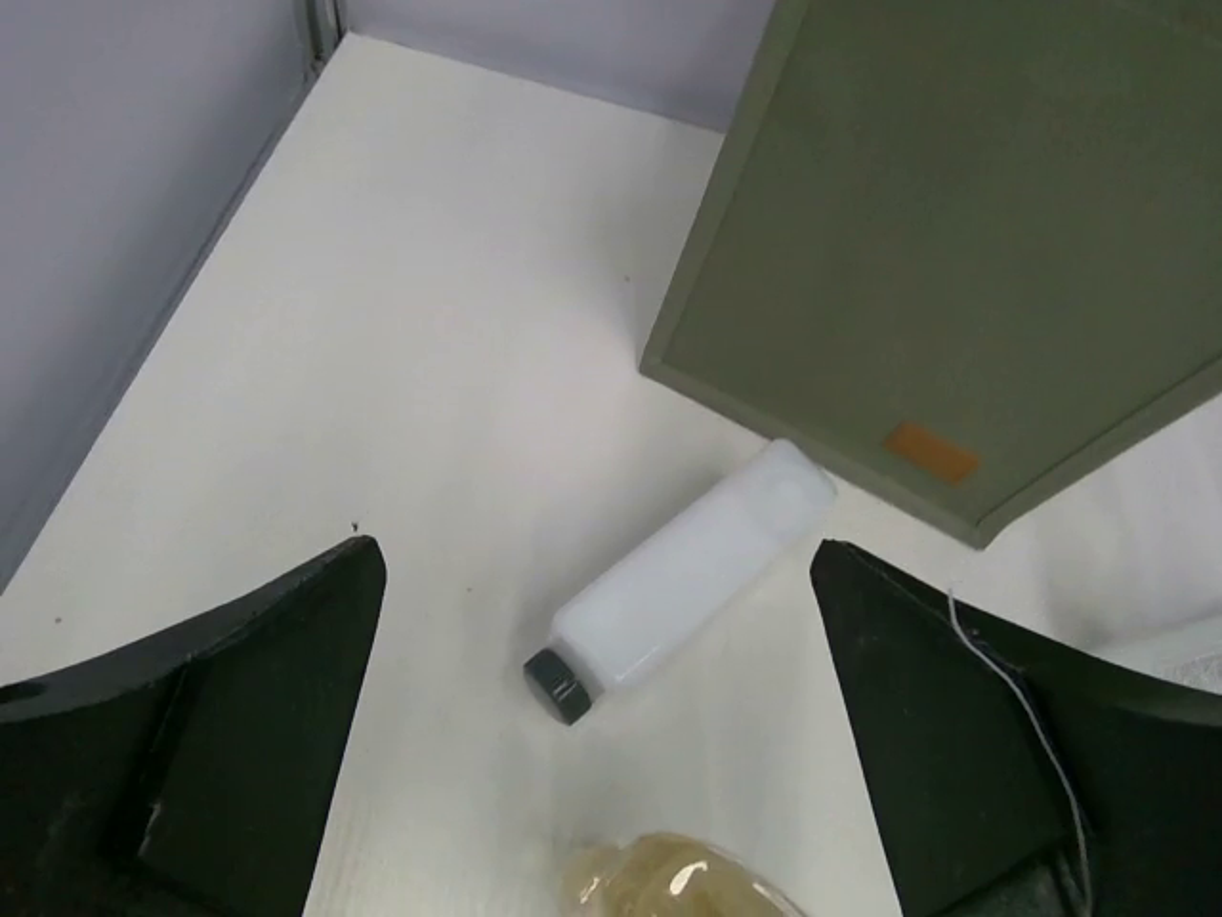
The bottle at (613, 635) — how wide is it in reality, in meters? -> 0.047m
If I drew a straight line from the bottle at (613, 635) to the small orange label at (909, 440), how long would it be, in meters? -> 0.237m
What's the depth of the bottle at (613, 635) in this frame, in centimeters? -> 33.7cm
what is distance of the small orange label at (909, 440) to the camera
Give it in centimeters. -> 45.8cm
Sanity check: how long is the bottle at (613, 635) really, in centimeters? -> 18.2cm
